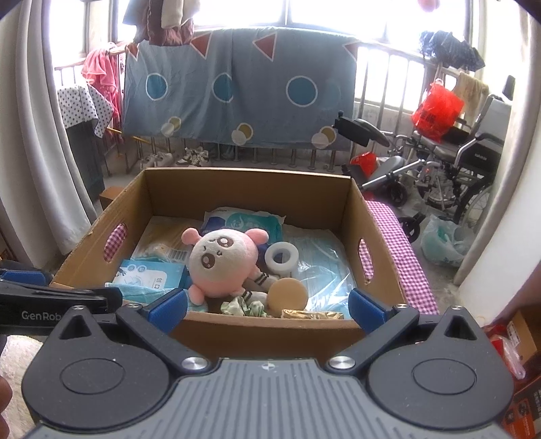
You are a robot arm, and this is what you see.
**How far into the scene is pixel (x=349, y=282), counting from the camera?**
about 13.1 inches

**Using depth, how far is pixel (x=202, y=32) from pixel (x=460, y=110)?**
about 64.0 inches

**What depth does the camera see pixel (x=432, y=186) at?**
about 37.3 inches

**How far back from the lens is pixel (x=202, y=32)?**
about 49.0 inches

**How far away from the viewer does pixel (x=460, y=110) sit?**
about 36.0 inches

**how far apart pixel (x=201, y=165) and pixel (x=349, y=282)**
about 60.2 inches

